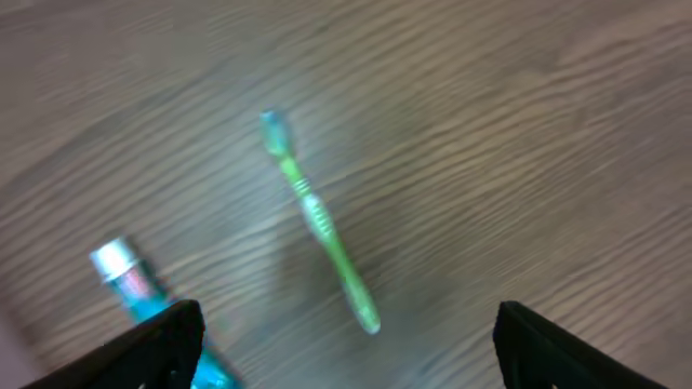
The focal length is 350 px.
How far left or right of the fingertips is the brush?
Left 0.017 meters.
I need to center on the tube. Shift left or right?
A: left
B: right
A
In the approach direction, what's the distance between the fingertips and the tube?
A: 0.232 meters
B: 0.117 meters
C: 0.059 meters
B
